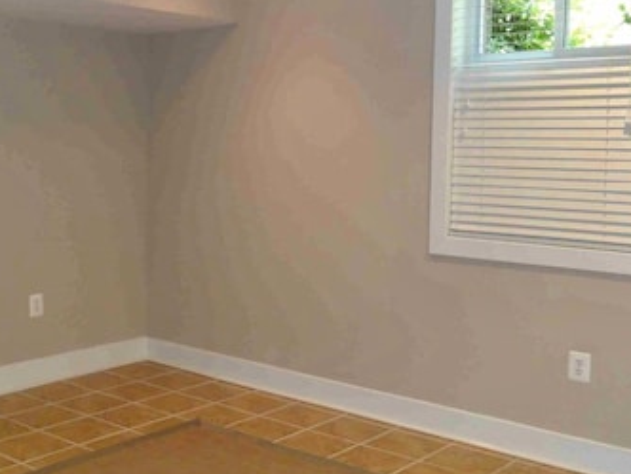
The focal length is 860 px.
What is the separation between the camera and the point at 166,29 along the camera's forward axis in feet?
16.3

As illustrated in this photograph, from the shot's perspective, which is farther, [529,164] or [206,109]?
[206,109]

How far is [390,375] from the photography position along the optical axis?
4.34m

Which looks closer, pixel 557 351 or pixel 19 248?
pixel 557 351

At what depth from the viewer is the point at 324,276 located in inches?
179

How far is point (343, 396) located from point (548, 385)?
1.08 m

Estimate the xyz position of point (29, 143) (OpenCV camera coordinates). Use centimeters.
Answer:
(-158, -52, 463)

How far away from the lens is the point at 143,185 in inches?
210

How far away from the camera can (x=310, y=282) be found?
15.1 ft

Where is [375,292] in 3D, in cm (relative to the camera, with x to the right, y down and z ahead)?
(29, 27, 436)

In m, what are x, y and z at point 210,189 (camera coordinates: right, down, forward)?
(-0.62, -0.28, 5.01)

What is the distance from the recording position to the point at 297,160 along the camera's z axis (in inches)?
181

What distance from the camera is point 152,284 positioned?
17.6ft

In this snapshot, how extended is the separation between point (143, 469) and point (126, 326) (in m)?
1.81

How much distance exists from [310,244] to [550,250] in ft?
4.21

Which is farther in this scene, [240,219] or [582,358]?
[240,219]

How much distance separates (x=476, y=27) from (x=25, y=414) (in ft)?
9.41

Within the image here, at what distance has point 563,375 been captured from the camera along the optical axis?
12.6 ft

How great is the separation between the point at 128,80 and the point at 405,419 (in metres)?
2.56

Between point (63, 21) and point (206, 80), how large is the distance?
88cm

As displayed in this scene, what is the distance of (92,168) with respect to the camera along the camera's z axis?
4987 millimetres
